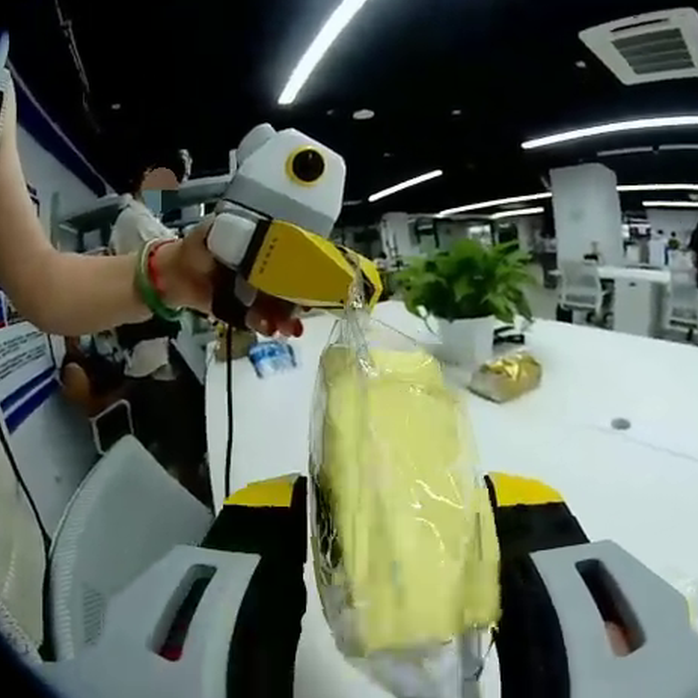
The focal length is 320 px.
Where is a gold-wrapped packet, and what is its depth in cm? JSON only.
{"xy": [510, 374], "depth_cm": 59.4}
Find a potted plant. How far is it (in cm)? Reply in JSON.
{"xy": [468, 287], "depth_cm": 70.1}
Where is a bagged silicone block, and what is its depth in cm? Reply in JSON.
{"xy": [424, 517], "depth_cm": 6.5}
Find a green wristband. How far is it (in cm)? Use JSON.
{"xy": [153, 299], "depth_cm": 20.2}
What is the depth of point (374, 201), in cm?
537.6
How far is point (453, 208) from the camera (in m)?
5.273
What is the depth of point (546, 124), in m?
3.140
